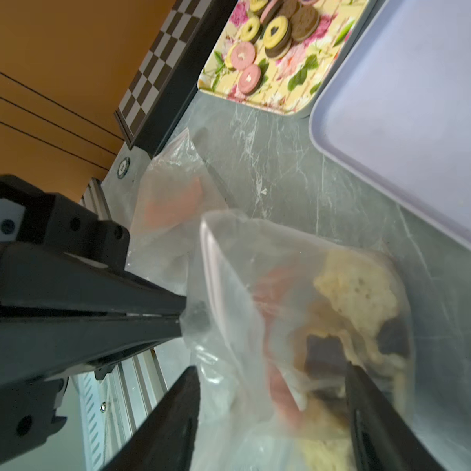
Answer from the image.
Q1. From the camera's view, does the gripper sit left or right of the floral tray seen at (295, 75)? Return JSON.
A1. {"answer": "left"}

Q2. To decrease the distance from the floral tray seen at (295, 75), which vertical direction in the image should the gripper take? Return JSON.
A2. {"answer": "up"}

